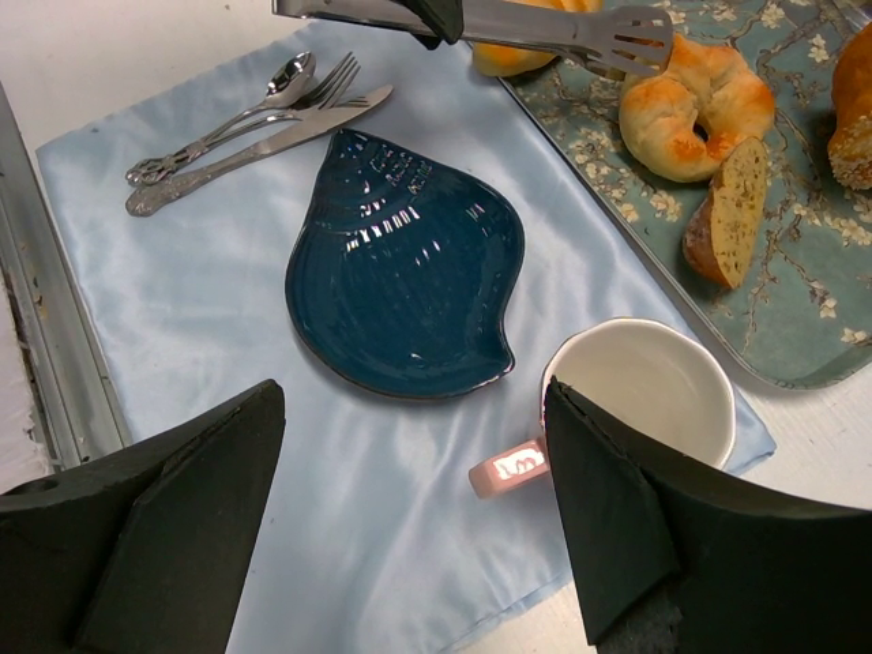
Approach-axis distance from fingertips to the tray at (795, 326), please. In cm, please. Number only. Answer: 14.3
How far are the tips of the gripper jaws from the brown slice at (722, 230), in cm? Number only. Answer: 26.7
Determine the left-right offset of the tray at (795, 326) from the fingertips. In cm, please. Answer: right by 24.0
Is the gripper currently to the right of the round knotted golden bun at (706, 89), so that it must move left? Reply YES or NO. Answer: NO
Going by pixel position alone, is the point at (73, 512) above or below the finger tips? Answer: below
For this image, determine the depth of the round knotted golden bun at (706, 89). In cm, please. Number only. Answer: 36.8
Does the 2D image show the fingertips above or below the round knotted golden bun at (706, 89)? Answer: below
